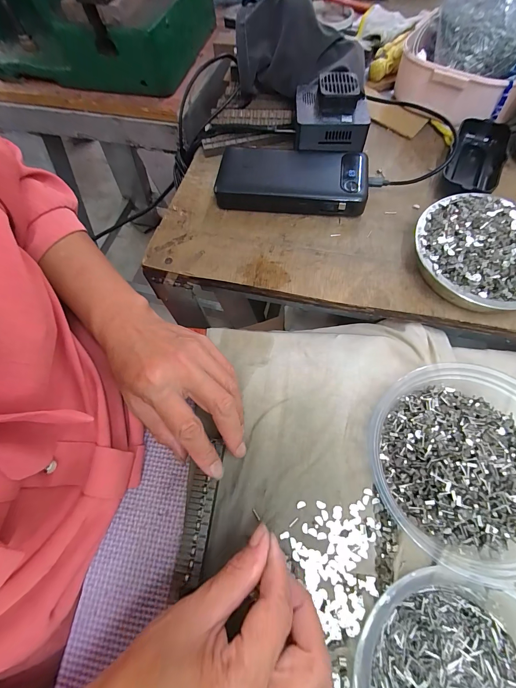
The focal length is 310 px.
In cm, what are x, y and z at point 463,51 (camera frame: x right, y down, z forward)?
(21.5, -30.7, 30.3)

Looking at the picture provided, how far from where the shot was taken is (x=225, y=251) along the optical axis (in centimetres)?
30.9

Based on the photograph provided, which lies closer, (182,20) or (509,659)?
(509,659)

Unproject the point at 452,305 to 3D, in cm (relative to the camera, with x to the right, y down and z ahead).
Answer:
(17.3, -3.5, 26.7)

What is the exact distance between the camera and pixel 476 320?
0.260 metres

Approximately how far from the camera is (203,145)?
359 mm

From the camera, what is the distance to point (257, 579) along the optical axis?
0.182m

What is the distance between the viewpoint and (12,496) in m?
0.181

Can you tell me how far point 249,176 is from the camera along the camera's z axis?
0.313 meters

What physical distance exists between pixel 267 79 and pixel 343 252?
23.7 cm

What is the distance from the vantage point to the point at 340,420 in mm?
260

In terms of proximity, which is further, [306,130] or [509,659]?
[306,130]

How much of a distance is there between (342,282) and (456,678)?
274 millimetres

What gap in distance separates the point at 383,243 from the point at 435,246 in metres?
0.049

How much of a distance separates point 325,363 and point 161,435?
15.1 centimetres

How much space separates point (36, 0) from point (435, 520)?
795mm

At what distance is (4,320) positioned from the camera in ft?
0.565

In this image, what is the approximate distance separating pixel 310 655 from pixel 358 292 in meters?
0.243

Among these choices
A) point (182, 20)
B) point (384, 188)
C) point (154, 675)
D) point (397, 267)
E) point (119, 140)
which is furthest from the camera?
point (119, 140)

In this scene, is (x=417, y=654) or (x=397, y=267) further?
(x=397, y=267)

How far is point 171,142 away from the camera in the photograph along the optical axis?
19.62 inches

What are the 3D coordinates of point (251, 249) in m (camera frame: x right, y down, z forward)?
(-0.006, -0.096, 0.306)

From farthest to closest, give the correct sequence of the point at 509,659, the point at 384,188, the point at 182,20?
the point at 182,20, the point at 384,188, the point at 509,659
